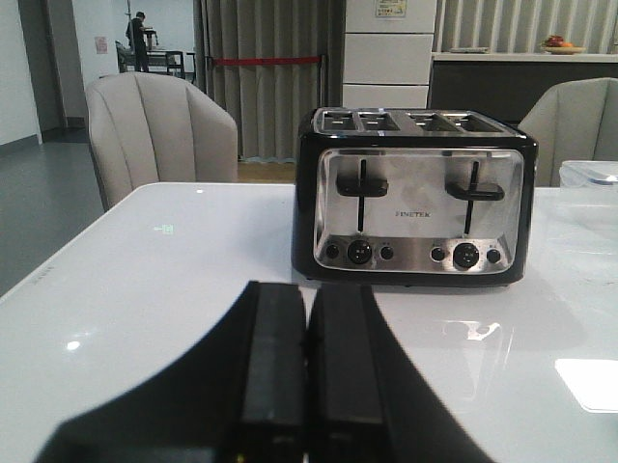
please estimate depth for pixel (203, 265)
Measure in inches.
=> About 23.2 in.
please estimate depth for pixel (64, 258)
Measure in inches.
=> About 23.7 in.
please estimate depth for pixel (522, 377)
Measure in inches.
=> About 15.6 in.
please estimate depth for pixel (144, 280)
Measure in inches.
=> About 21.7 in.
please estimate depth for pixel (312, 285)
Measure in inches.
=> About 21.2 in.
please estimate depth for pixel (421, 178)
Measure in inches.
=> About 19.4 in.
